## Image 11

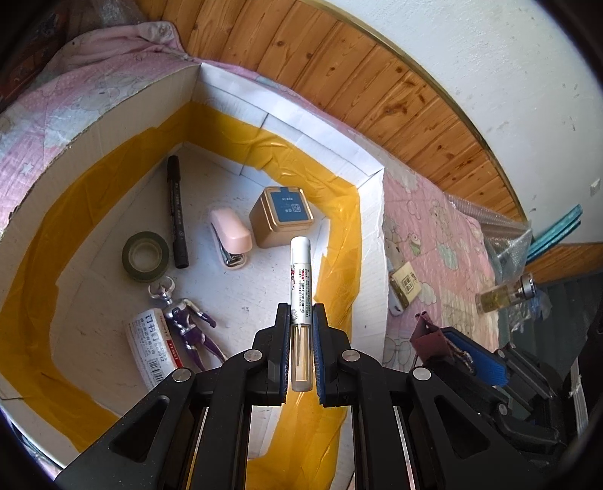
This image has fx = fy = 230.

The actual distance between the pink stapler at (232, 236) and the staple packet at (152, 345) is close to 115 mm.
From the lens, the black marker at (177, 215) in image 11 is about 207 mm away.
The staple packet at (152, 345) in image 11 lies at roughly 143 mm from the camera.
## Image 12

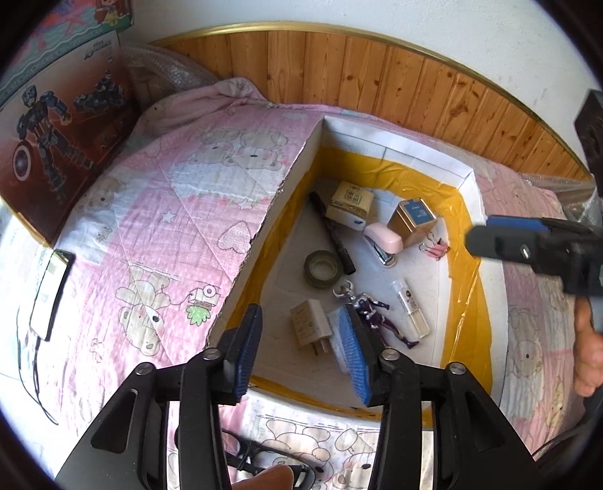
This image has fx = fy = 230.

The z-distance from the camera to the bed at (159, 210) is 329 mm.
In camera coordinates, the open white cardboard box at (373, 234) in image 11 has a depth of 193 mm.
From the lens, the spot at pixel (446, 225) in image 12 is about 304 mm away.
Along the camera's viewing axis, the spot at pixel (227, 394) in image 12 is 63 mm out.
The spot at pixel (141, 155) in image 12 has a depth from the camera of 387 mm.
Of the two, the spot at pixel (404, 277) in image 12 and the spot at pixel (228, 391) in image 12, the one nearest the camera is the spot at pixel (228, 391) in image 12.
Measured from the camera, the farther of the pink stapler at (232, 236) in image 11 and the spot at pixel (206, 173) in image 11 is the spot at pixel (206, 173) in image 11.
